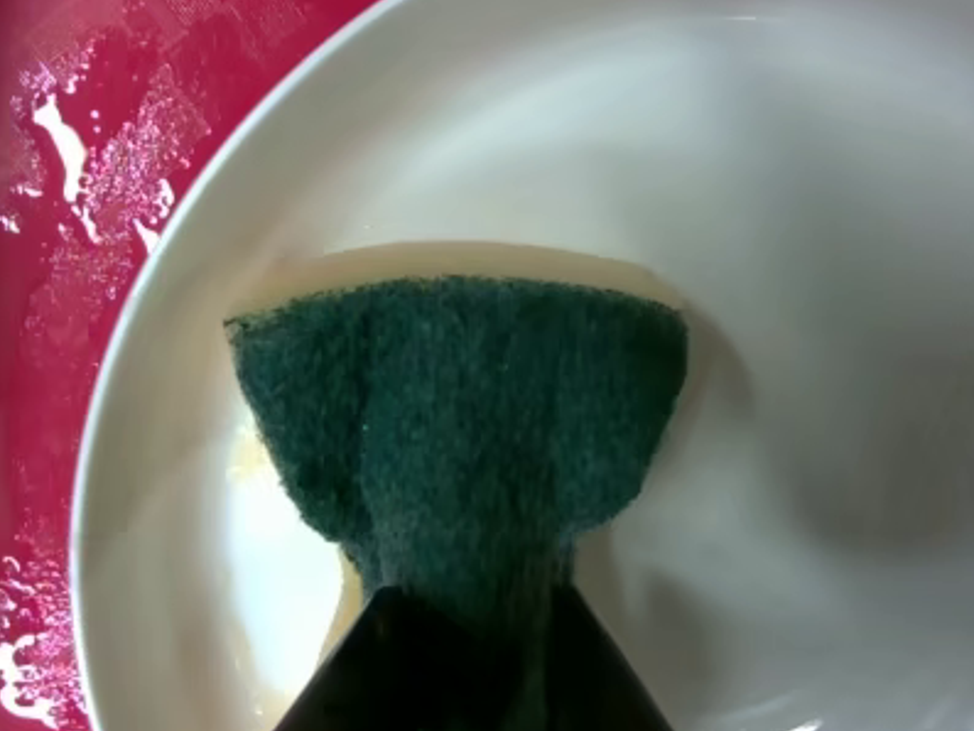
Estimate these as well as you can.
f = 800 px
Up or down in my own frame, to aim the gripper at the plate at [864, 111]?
It's up in the gripper's frame.
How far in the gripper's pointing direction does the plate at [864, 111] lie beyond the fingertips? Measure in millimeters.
47 mm more.
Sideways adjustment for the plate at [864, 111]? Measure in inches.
Around 2.2 in right.
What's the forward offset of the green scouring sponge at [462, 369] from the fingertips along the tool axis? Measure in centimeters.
1.2 cm or so.
